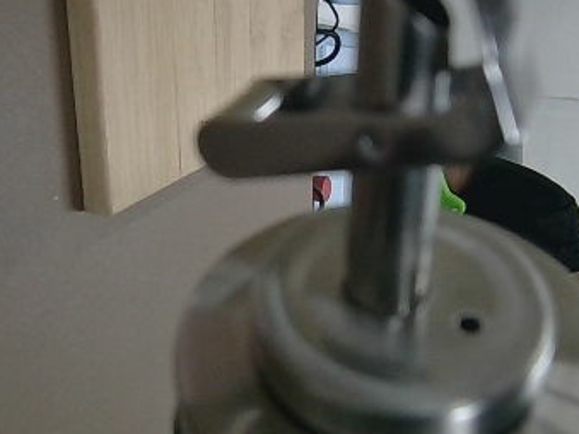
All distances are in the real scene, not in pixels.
Question: Judging from the image, how far is the spot at pixel column 419, row 146 from the spot at pixel column 46, row 318?
Answer: roughly 277 mm

Question: Judging from the image, how far is the spot at pixel column 342, row 142 from the spot at pixel column 123, row 267?
Answer: roughly 298 mm

Question: Judging from the image, how far is the spot at pixel column 455, row 253 from the spot at pixel column 366, row 53?
Answer: roughly 56 mm

Question: Along the viewing direction, how far away is the spot at pixel column 366, row 53?
Answer: roughly 149 mm

Question: For this image, determine the depth of the spot at pixel column 342, row 142.
Answer: roughly 153 mm

Question: More than 64 mm between the camera and the spot at pixel column 267, row 433? Answer yes or no.
Answer: yes

Question: The spot at pixel column 123, row 267 — depth?
Answer: roughly 431 mm

